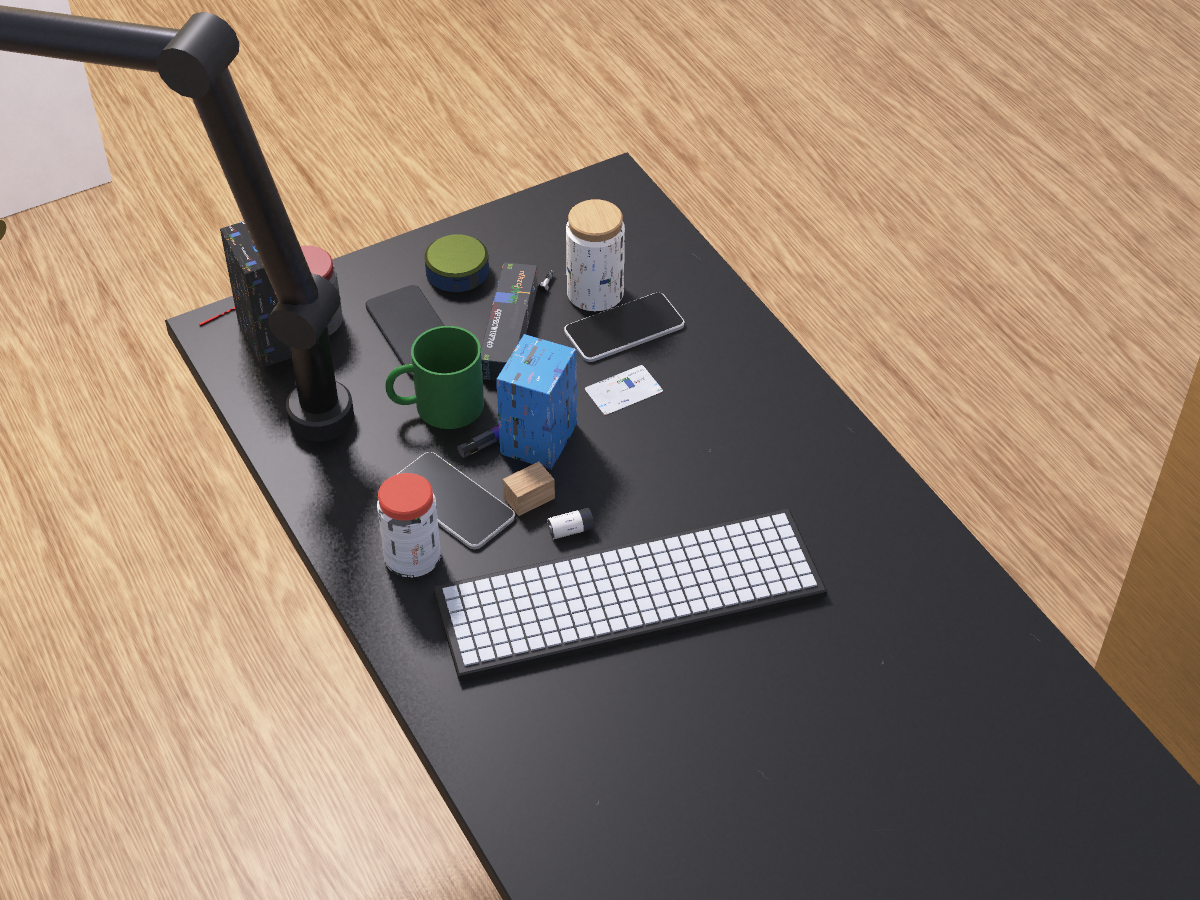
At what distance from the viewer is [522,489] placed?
7.367 ft

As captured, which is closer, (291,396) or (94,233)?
(291,396)

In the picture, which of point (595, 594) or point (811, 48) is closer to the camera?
point (595, 594)

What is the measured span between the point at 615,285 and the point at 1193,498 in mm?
805

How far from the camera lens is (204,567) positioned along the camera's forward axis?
3.369 m

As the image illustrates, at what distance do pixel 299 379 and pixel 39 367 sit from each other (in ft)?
5.221

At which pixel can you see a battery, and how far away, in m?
(479, 442), 2.321 m

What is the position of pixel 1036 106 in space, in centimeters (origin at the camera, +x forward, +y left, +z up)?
(425.5, -98.1, 77.2)

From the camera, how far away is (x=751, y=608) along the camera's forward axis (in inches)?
84.92

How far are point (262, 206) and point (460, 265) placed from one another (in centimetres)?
45.2

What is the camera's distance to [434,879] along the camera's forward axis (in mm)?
2956

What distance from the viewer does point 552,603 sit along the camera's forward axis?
2158 mm

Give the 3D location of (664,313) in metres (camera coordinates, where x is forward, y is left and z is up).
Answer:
(2.485, -0.085, 0.179)

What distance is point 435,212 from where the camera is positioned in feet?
13.155

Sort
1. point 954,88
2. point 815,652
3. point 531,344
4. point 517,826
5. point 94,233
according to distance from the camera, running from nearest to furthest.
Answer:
point 517,826 → point 815,652 → point 531,344 → point 94,233 → point 954,88

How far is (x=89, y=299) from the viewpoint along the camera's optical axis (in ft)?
12.563

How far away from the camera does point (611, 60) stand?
4366 mm

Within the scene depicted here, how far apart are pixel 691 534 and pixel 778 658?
0.191 m
